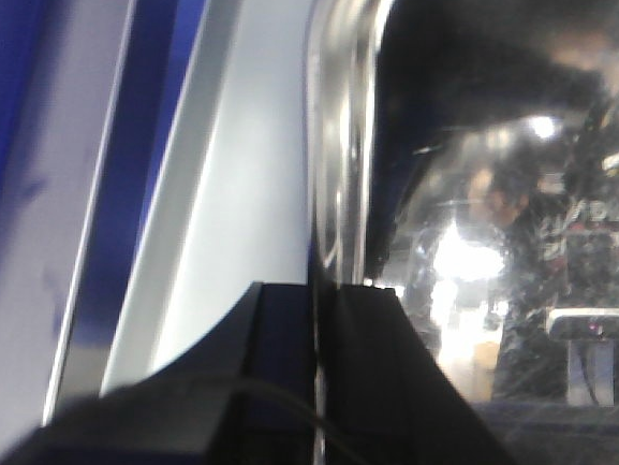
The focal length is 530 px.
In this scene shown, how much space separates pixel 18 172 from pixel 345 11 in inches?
5.62

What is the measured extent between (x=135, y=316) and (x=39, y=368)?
0.04 meters

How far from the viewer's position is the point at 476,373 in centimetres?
17.3

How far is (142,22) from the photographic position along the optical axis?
19.7cm

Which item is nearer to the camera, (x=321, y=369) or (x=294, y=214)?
(x=321, y=369)

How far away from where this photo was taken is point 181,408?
6.3cm

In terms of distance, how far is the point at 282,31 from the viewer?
20.2 cm

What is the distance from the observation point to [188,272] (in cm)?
20.3

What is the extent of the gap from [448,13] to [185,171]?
0.11m

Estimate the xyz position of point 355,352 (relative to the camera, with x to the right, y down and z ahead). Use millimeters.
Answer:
(7, 19, 84)

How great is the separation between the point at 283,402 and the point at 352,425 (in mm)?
11

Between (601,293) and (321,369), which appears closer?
(321,369)

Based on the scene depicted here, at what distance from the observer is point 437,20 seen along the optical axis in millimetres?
162

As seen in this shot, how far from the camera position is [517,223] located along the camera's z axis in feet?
0.56

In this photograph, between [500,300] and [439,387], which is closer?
[439,387]

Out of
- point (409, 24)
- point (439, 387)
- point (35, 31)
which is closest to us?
point (439, 387)

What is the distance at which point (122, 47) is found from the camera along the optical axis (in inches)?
7.57

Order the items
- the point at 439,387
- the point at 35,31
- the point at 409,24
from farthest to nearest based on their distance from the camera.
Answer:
the point at 35,31 → the point at 409,24 → the point at 439,387

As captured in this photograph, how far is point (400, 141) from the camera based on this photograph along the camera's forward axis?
16.7 centimetres

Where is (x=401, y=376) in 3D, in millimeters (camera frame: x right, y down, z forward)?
(13, 21, 78)

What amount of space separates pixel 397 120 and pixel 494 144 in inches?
1.24

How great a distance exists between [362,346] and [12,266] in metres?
0.17

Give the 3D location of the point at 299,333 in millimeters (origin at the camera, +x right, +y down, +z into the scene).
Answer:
(-2, 17, 92)
